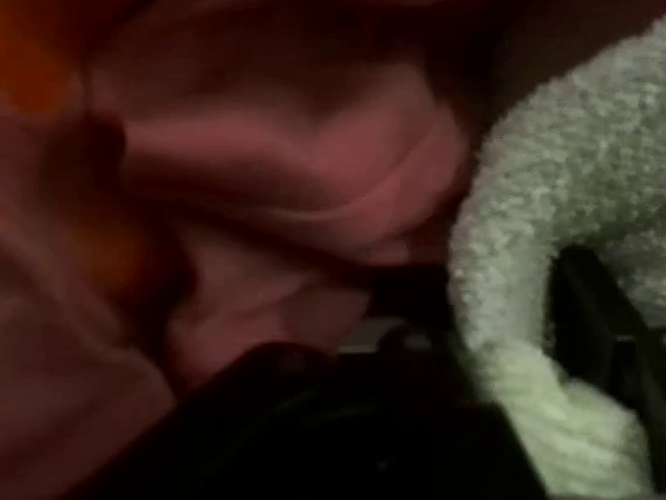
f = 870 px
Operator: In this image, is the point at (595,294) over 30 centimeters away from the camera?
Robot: No
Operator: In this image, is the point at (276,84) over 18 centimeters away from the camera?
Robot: No
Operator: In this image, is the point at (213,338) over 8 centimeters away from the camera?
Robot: Yes
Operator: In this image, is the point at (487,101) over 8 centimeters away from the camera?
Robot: Yes
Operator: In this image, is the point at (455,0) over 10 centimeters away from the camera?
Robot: Yes
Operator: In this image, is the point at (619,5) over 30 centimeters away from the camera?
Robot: No
